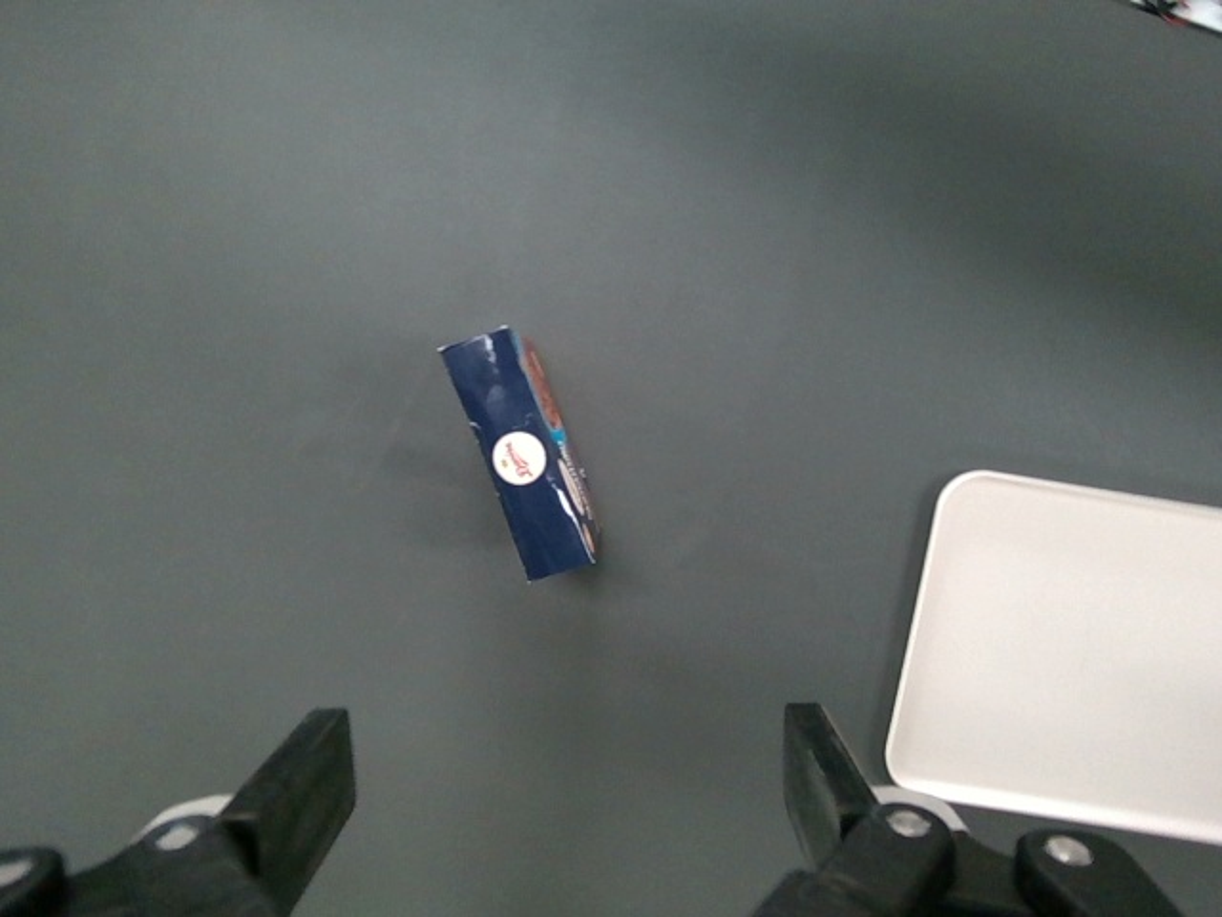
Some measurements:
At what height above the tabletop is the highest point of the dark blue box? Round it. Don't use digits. twelve centimetres
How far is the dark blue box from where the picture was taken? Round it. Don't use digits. forty-five centimetres
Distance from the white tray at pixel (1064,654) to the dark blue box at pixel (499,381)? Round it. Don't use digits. forty-nine centimetres
